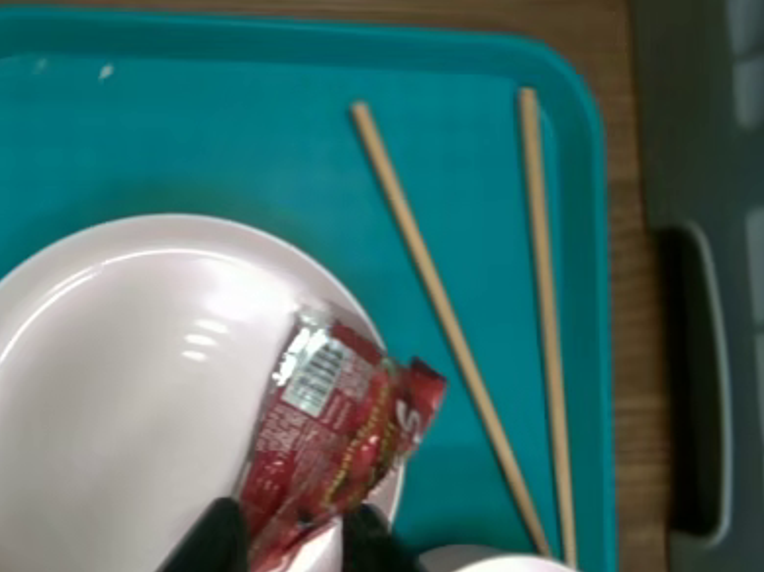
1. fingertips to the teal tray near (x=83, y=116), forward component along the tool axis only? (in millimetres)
about 196 mm
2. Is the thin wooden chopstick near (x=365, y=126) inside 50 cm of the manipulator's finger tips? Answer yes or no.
yes
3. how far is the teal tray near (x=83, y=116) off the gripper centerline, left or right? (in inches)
left by 3.4 in
